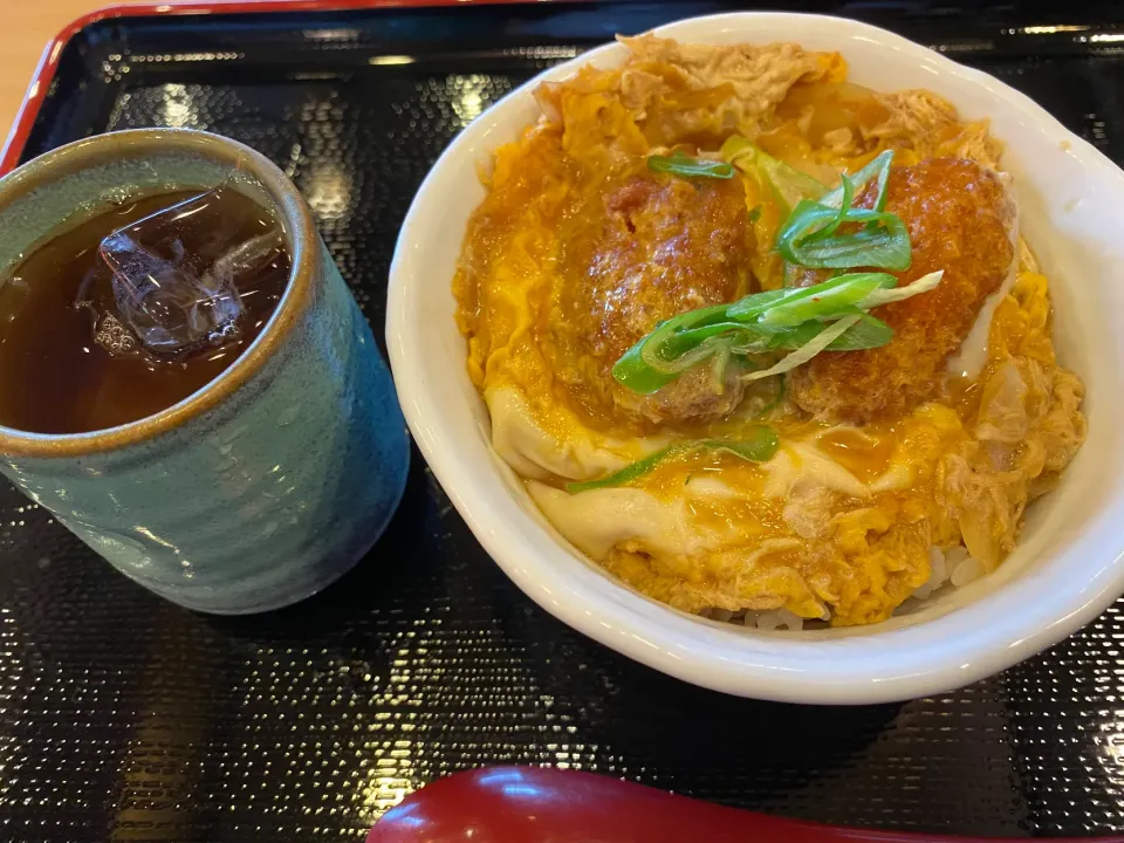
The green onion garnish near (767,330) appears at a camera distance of 9.0 inches.
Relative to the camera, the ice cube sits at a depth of 9.3 inches.
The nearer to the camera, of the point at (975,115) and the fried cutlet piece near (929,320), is the fried cutlet piece near (929,320).
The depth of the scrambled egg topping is 9.6 inches.
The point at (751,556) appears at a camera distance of 9.1 inches.
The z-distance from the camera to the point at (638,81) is 10.4 inches.
